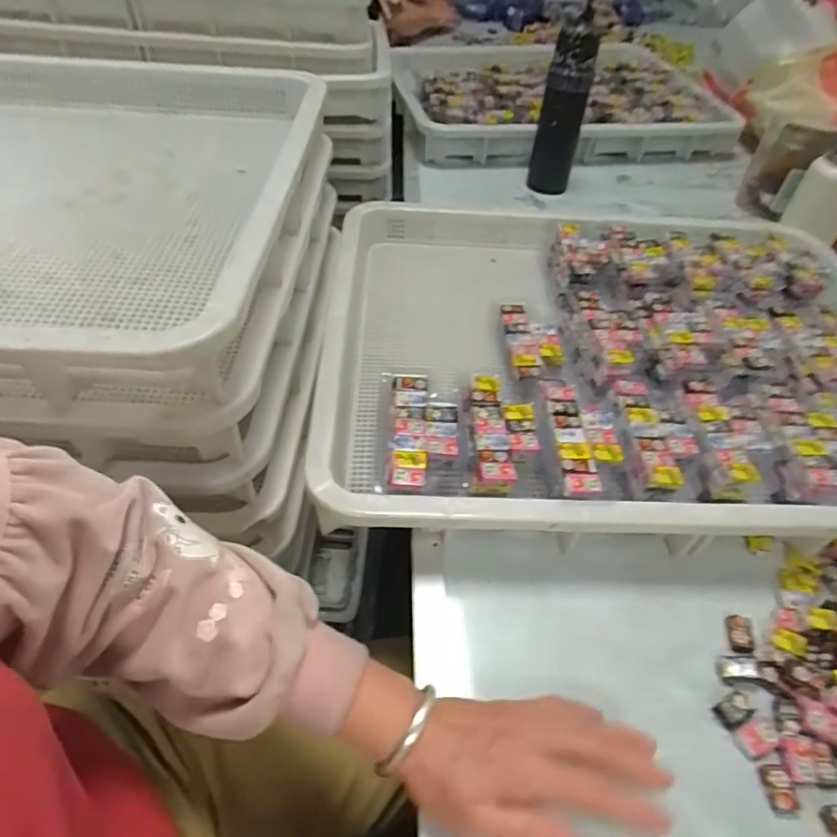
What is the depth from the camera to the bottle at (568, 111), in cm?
87.7
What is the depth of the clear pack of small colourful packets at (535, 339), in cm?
58.8
